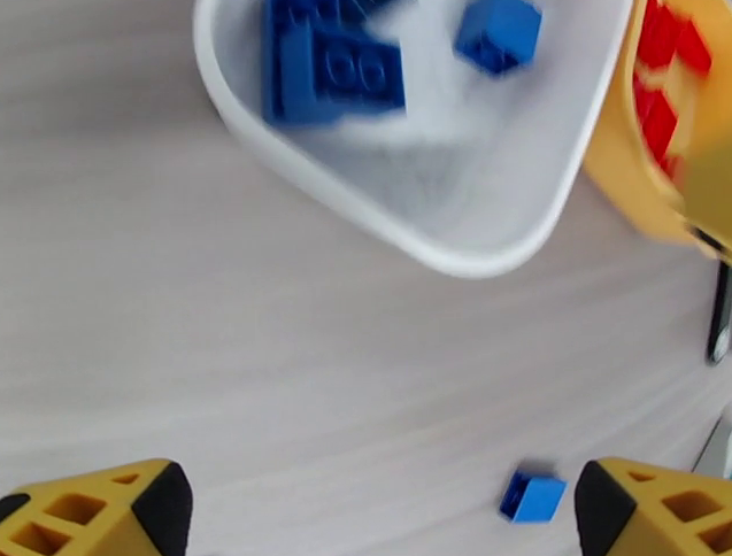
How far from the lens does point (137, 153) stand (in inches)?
7.17

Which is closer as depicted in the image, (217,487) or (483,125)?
(217,487)

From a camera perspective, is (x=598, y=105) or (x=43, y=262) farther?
(x=598, y=105)

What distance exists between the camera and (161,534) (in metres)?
0.078

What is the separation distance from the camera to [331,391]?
22.3 centimetres

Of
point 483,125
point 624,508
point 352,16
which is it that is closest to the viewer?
point 624,508

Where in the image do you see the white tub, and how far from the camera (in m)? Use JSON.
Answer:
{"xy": [432, 255], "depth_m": 0.163}

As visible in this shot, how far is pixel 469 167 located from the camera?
238 mm

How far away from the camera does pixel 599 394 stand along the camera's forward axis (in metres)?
0.300

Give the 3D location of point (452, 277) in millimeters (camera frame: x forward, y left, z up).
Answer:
(245, -44, 0)

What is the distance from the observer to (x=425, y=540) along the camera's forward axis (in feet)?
0.826

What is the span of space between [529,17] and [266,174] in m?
0.160

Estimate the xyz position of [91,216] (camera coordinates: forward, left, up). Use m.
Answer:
(0.176, 0.115, 0.025)

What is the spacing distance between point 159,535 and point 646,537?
90mm

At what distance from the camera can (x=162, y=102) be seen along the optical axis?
18.4cm

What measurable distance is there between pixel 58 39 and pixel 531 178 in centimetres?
22.5

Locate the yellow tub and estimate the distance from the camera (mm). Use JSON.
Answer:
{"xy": [607, 147], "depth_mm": 235}

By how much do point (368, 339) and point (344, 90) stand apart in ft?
0.376

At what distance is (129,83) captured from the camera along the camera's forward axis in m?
0.177
